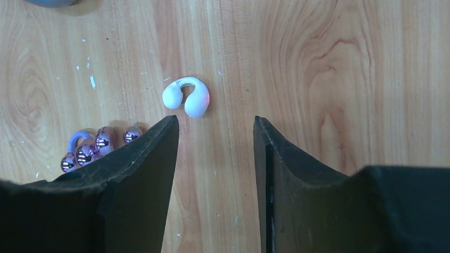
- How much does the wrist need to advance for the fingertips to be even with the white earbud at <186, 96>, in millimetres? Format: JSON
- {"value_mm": 30}
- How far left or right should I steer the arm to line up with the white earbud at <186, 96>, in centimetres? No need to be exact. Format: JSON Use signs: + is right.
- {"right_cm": -2}
